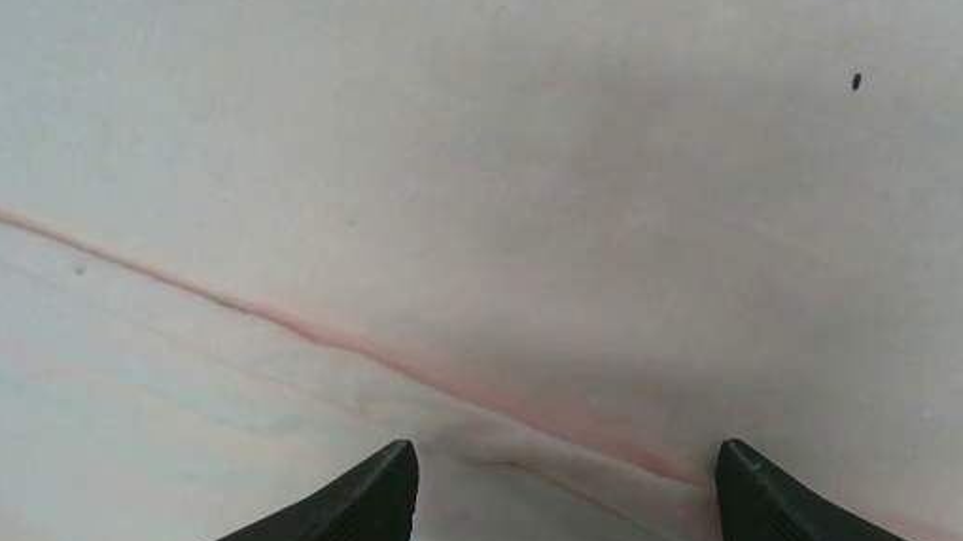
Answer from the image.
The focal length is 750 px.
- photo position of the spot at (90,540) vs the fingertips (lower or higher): lower
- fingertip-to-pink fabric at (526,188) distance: 2.1 inches
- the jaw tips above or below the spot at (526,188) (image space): below
